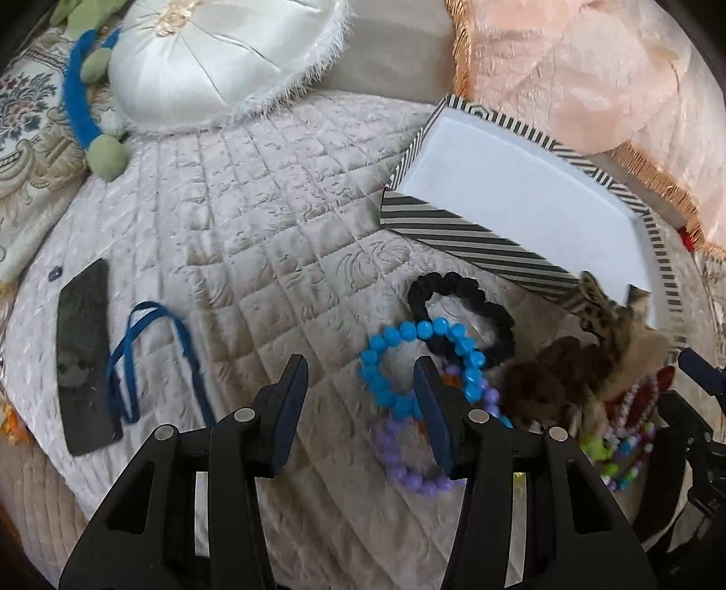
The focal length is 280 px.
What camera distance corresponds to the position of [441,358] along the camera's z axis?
153mm

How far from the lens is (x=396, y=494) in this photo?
0.12 m

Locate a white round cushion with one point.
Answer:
(218, 59)

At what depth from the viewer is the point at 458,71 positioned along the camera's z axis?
0.904ft

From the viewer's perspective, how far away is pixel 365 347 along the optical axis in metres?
0.16

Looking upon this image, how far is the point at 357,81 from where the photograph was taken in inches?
14.18

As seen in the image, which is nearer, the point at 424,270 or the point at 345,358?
the point at 345,358

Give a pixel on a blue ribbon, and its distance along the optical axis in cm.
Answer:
(129, 372), 10.6 cm

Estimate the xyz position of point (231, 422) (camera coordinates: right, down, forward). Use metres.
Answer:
(-0.038, 0.037, 0.071)

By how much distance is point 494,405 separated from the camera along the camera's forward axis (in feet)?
0.40

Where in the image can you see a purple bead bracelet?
(399, 468)

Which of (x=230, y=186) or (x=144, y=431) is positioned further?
(x=230, y=186)

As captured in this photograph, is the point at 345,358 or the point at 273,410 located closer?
the point at 273,410

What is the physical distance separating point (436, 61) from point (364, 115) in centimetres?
16.7

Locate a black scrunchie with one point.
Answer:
(453, 282)

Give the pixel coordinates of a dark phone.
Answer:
[80, 358]

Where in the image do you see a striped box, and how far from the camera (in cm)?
(463, 240), 17.2 cm

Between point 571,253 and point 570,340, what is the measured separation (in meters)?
0.14

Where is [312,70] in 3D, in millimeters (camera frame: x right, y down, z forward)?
(-55, -266, 245)

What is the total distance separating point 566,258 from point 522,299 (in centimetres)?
7.7

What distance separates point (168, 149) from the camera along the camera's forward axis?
258mm

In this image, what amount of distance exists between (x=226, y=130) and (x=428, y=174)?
0.25 metres

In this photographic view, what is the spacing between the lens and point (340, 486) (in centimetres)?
11.9
